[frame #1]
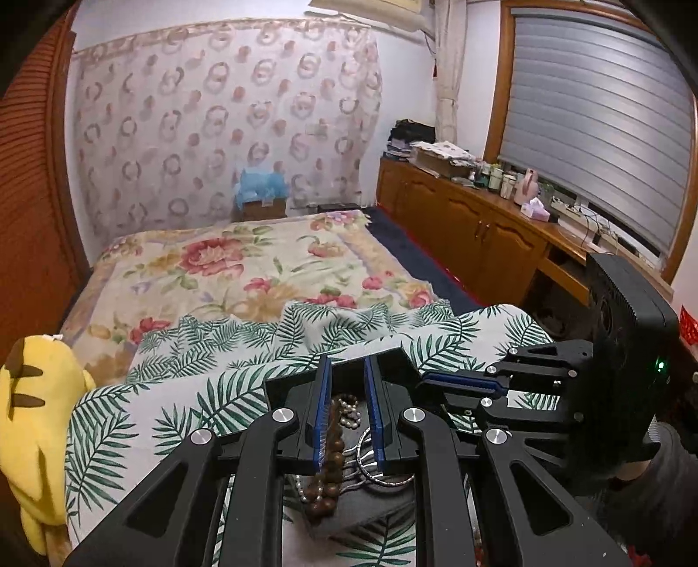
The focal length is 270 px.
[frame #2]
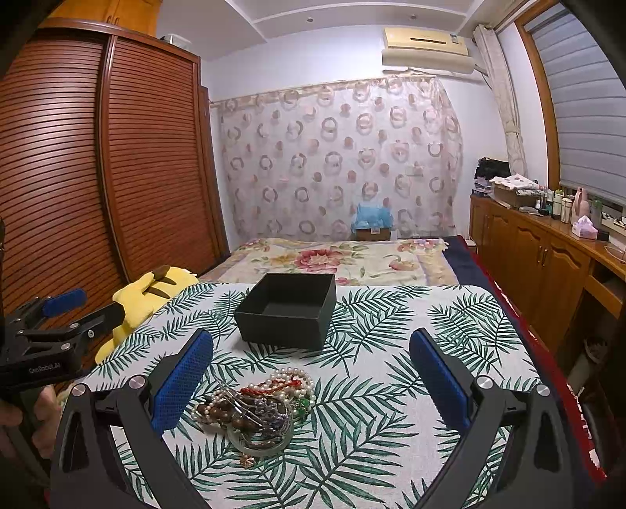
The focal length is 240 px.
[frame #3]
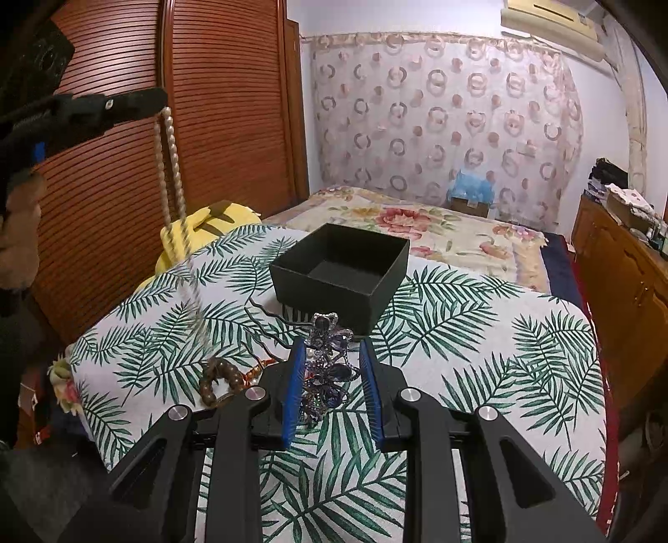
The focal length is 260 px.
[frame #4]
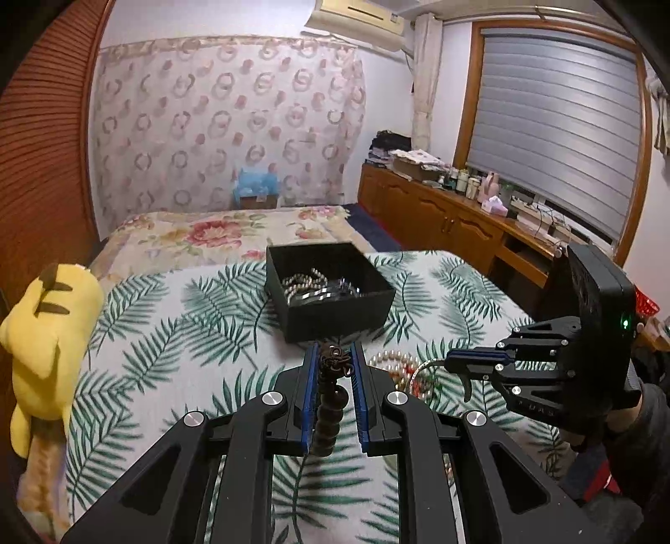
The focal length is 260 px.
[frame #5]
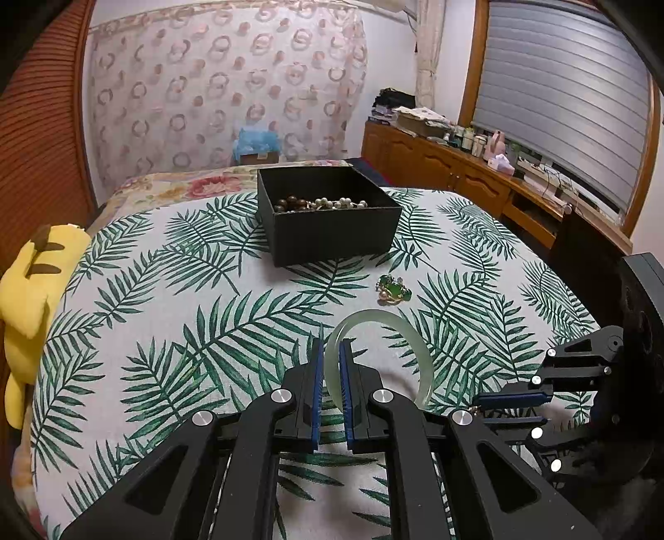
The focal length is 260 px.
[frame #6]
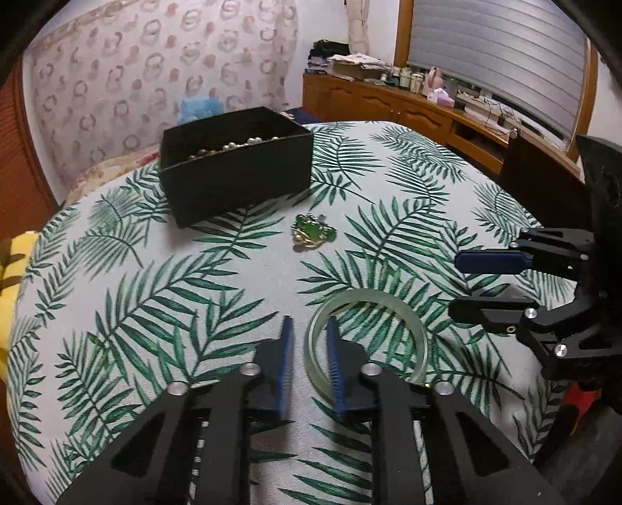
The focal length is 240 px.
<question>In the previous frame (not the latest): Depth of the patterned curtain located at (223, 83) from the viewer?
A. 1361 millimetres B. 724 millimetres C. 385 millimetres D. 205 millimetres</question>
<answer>A</answer>
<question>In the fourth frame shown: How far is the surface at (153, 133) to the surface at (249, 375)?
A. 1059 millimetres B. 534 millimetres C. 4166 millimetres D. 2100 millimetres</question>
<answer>D</answer>
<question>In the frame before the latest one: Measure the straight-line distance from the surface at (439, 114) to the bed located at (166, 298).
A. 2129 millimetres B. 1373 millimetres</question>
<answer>A</answer>
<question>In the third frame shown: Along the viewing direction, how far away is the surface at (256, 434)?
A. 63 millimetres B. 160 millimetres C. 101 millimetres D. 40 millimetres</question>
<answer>A</answer>
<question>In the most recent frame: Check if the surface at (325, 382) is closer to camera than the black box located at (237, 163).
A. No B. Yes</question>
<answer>B</answer>
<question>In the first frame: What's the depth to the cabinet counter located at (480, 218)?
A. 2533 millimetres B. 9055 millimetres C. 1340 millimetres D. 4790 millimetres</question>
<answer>C</answer>
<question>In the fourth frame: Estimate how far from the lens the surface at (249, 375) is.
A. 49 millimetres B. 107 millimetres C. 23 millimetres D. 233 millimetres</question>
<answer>D</answer>
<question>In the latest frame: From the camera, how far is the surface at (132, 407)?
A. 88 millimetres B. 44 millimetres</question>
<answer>A</answer>
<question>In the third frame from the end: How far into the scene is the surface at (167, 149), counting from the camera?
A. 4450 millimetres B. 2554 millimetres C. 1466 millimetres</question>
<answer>C</answer>
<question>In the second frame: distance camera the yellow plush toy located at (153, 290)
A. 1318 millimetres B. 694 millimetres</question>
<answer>B</answer>
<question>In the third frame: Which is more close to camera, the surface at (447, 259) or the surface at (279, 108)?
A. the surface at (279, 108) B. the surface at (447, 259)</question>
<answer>B</answer>
